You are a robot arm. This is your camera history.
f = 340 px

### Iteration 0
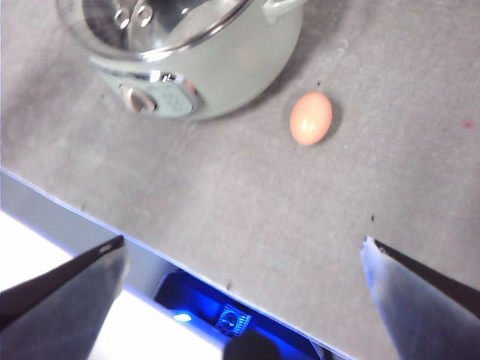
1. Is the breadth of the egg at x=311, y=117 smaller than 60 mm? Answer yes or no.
Yes

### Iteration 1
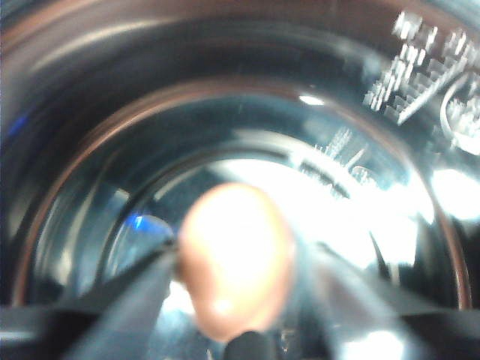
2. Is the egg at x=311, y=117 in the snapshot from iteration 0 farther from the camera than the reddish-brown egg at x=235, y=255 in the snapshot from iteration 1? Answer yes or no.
Yes
